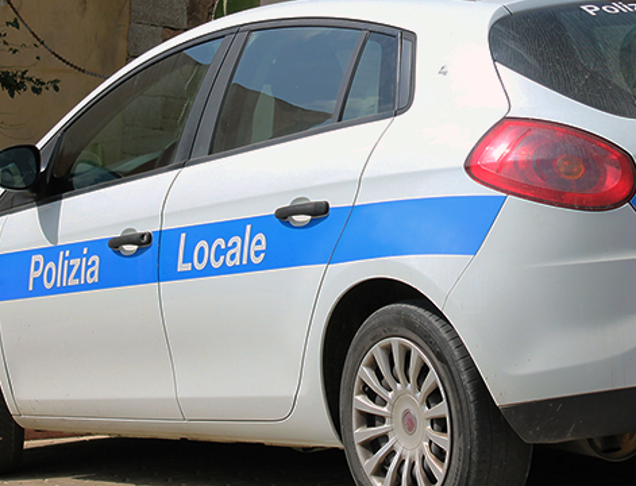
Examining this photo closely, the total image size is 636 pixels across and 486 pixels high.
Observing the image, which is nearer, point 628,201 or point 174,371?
point 628,201

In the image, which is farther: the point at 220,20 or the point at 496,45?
the point at 220,20

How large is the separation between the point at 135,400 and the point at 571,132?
6.65ft

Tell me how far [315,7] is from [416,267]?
1174 mm

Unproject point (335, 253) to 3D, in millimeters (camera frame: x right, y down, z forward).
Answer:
(51, 28, 4482)

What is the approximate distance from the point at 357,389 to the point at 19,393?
76.1 inches

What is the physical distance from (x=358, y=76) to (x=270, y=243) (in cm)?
57

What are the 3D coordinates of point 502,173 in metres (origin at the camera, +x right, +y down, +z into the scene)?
(0.48, -0.18, 4.07)

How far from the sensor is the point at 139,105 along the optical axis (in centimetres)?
570

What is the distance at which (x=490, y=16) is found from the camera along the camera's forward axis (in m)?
4.41

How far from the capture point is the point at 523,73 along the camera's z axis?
423 centimetres

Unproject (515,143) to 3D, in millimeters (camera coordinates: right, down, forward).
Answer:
(517, -259, 4080)

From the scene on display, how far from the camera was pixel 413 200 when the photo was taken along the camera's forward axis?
427 centimetres

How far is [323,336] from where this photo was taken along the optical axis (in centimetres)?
458

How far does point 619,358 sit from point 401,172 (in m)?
0.80

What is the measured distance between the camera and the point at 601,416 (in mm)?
4063

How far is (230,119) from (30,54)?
6691mm

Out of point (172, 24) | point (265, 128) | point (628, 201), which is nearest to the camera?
point (628, 201)

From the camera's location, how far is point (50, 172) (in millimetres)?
5834

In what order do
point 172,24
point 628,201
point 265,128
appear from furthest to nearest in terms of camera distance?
point 172,24, point 265,128, point 628,201

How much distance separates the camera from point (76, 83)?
11.9m

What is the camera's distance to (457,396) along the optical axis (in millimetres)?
4175
